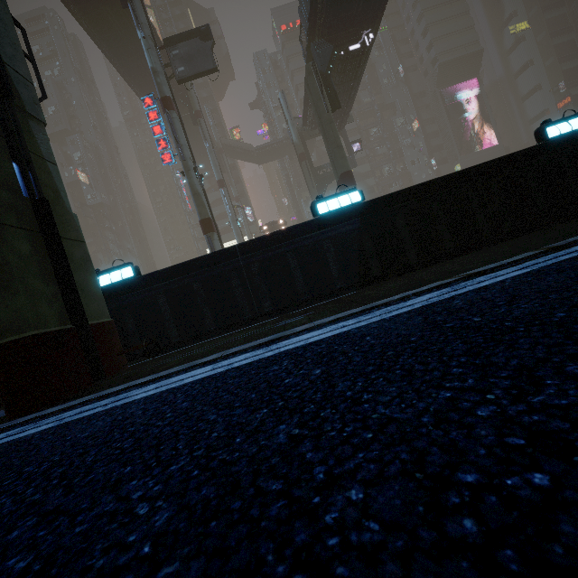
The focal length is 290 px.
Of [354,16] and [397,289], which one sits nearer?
[397,289]

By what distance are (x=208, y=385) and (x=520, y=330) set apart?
217cm

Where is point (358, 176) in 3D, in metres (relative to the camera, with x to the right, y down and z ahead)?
(13.93, -22.66, 58.25)

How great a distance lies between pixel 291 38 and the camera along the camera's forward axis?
57.9m

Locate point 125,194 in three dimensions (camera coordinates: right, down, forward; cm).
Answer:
(-3917, -2255, 6906)

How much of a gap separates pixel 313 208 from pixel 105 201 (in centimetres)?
6931

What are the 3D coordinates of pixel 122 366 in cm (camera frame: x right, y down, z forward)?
(-352, 163, 610)

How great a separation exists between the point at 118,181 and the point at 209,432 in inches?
3270

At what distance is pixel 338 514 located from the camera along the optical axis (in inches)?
27.5

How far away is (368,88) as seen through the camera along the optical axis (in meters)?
58.7

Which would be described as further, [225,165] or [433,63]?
[433,63]

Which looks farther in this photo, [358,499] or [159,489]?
[159,489]

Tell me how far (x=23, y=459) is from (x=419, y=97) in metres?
80.0

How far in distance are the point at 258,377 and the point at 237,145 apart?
193ft

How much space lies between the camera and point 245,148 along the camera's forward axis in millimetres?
53438

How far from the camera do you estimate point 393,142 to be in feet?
200

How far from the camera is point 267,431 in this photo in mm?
1249

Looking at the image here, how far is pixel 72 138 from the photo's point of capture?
197ft

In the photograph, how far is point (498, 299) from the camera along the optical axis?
2.14 meters

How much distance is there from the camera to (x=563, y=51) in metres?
64.7

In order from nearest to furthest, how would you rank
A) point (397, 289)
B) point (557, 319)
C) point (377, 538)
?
point (377, 538)
point (557, 319)
point (397, 289)

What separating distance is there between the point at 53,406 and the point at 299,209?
60.0 metres

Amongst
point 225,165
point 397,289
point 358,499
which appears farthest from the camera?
point 225,165
